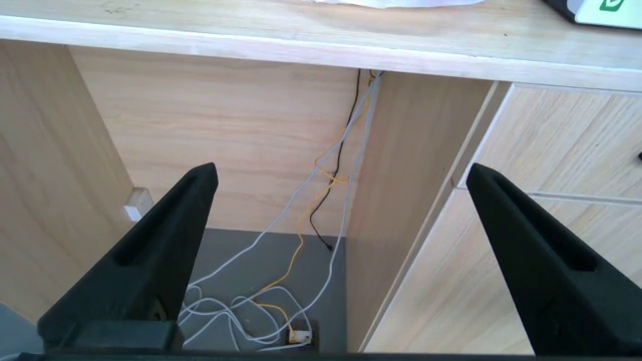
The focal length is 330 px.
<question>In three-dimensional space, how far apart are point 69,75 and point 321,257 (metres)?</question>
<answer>0.863 m</answer>
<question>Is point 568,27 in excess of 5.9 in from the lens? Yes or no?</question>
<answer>yes</answer>
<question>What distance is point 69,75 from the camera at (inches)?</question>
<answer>30.5 in</answer>
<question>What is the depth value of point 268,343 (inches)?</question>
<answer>39.5 in</answer>
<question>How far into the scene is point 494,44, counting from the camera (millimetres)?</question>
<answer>293 mm</answer>
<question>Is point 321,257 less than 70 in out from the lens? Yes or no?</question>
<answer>yes</answer>
